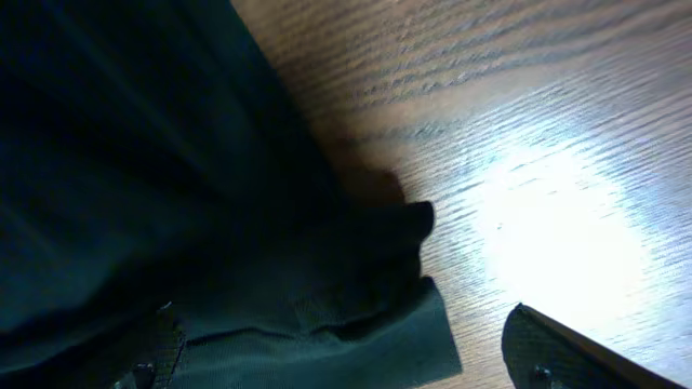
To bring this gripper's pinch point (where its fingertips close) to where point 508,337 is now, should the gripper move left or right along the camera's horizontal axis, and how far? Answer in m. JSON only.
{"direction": "right", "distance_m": 0.045}

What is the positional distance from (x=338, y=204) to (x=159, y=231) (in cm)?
6.6

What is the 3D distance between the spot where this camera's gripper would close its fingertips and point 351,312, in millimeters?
41

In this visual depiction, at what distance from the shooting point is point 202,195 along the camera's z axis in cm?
12.1

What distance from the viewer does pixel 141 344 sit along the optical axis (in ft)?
0.253

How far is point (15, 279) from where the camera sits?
5.26 inches

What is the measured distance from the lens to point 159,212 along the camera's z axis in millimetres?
123

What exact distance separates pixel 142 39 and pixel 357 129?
69 mm

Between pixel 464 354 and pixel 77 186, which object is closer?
pixel 77 186

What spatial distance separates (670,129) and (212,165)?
5.90 inches

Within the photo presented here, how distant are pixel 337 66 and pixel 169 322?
0.281 feet

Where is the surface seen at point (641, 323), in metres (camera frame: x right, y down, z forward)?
(0.121, 0.053, 0.140)

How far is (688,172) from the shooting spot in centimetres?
11.8

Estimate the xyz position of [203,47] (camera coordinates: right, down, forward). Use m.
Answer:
(-0.041, -0.043, 0.103)

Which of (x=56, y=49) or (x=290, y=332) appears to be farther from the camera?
(x=290, y=332)

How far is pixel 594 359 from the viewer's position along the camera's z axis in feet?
0.210

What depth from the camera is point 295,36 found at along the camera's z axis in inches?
4.08

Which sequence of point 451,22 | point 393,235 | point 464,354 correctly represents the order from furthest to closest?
point 464,354, point 393,235, point 451,22

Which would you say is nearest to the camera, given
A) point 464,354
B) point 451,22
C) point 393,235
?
point 451,22

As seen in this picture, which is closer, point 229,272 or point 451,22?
point 451,22

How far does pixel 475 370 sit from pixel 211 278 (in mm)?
117

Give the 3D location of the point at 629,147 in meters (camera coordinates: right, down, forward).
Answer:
(0.095, -0.015, 0.115)

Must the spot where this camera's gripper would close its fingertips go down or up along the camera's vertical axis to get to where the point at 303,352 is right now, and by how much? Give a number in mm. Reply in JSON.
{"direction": "down", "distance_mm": 31}

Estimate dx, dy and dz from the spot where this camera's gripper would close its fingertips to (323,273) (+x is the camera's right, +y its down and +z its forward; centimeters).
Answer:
(-0.7, -0.5, 3.4)

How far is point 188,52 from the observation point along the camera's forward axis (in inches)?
4.08

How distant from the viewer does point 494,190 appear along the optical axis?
0.120 meters

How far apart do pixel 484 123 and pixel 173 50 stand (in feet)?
0.322
